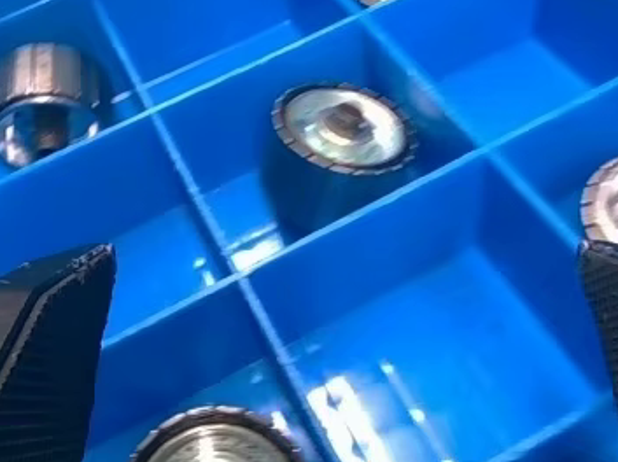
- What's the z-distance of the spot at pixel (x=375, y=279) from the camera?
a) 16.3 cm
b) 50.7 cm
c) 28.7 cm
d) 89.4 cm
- a
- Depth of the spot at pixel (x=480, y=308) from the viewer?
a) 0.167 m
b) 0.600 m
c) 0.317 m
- a
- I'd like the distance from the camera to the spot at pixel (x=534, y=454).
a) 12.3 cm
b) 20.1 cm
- a
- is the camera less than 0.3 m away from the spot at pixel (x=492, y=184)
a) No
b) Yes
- b
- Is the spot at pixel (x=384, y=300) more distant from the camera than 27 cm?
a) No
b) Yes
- a
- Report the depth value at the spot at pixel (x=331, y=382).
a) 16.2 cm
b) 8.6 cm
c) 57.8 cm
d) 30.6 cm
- a
